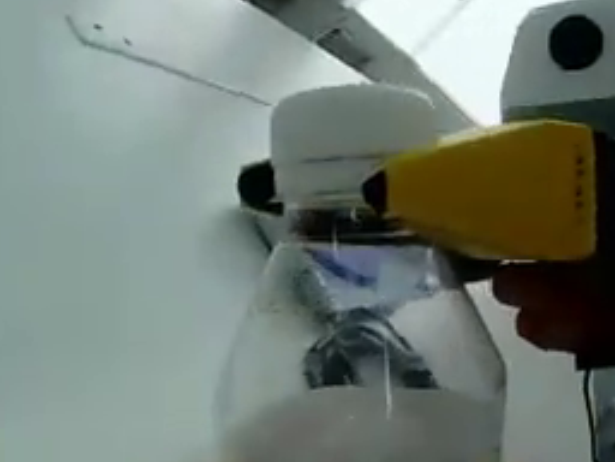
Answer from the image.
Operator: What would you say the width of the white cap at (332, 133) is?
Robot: 2.0 cm
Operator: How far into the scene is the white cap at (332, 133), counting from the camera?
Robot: 8.4 cm
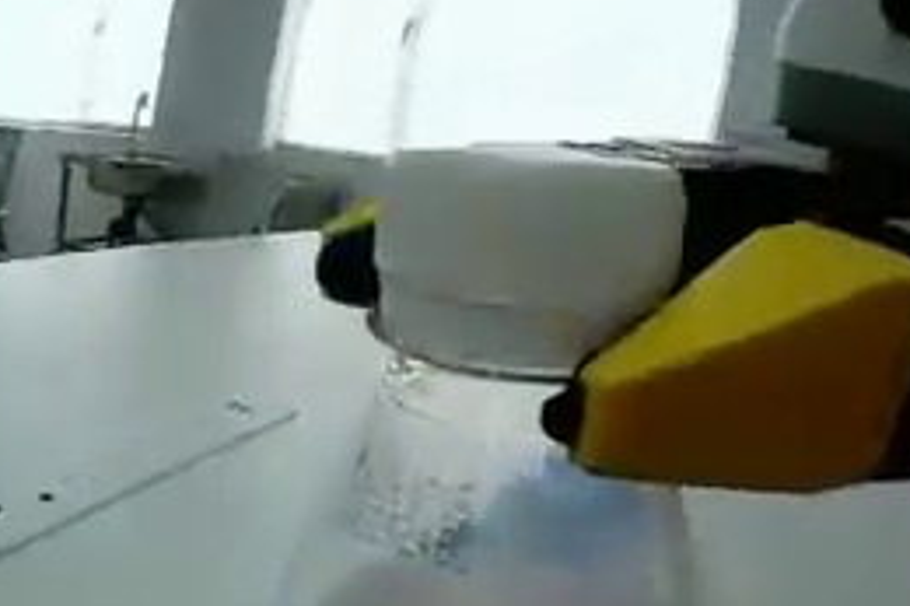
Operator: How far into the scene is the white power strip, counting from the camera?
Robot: 33.1 cm
